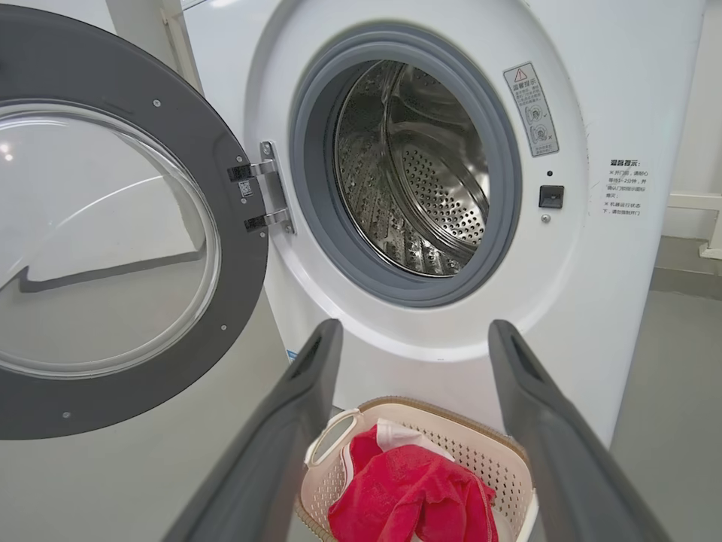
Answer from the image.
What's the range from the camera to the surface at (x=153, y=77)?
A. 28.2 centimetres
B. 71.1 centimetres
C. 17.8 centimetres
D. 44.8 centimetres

D.

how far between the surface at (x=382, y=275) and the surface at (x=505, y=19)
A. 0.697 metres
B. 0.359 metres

B.

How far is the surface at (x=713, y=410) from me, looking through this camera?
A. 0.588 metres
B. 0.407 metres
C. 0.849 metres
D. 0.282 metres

A.

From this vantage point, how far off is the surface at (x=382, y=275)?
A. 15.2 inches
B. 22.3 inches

B.

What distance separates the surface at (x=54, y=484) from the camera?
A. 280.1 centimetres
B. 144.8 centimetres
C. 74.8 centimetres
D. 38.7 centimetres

C.

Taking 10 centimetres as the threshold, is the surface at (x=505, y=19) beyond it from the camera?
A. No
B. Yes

B.

